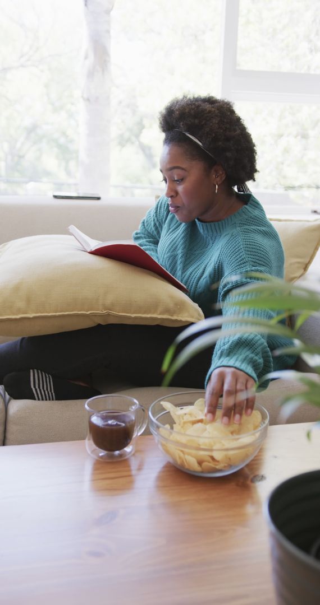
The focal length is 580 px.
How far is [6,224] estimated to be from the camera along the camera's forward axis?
205 centimetres

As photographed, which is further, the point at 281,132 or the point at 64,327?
the point at 281,132

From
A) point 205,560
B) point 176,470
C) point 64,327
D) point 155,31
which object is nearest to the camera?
point 205,560

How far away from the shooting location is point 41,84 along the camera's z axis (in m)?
2.84

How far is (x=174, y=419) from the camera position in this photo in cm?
99

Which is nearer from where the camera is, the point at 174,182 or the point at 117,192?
the point at 174,182

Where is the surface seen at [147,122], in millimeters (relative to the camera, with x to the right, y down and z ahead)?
(-66, -935, 3002)

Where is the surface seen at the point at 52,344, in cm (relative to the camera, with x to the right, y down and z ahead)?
(-27, 11, 145)

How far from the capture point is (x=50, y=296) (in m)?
1.38

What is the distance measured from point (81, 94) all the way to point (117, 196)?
54 cm

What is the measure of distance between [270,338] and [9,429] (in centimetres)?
71

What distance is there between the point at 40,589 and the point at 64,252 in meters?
0.98

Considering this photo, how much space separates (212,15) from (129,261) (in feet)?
6.60

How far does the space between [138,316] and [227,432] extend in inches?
21.2

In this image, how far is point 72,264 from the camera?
4.71ft

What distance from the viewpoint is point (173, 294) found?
1.42 m

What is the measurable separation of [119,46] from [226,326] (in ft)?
7.08

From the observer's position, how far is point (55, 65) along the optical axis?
2.84 metres

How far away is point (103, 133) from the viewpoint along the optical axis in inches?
113

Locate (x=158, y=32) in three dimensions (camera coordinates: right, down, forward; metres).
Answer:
(-0.01, -1.36, 2.90)

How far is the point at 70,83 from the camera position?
2889 mm

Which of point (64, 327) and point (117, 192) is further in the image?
point (117, 192)

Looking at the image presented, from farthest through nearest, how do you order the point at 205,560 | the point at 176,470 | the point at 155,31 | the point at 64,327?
the point at 155,31, the point at 64,327, the point at 176,470, the point at 205,560
